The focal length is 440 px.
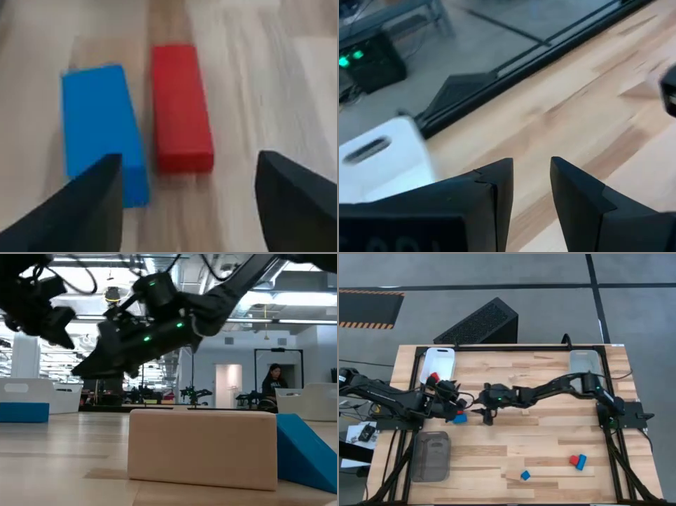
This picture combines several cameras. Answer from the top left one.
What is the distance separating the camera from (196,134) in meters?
0.20

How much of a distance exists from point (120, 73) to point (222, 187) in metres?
0.07

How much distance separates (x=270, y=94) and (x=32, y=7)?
0.17m

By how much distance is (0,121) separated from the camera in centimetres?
22.3

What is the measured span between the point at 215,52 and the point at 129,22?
0.06 meters

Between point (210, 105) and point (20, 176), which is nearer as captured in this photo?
point (20, 176)

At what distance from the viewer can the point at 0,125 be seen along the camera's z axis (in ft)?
0.72

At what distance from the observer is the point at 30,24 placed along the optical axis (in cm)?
27.6

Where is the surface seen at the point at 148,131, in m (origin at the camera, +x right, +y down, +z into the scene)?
(-0.010, 0.003, 0.216)

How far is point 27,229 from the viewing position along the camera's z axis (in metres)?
0.07

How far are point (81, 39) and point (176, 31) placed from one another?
5.9 cm

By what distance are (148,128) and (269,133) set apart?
58 millimetres

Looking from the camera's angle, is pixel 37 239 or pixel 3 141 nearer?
pixel 37 239

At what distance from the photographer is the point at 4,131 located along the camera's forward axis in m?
0.22

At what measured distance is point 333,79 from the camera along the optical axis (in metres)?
0.24

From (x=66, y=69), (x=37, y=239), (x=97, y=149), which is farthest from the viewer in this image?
(x=66, y=69)

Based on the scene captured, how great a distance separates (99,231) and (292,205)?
0.04 metres

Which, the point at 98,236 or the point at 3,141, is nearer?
the point at 98,236

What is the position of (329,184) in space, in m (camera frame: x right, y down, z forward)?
(0.032, 0.011, 0.088)

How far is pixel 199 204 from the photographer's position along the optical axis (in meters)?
0.19

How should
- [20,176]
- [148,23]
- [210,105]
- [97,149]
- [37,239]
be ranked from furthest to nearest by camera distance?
[148,23], [210,105], [20,176], [97,149], [37,239]

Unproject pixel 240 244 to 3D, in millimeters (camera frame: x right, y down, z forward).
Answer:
(28, 46, 177)

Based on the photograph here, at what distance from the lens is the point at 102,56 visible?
253 mm
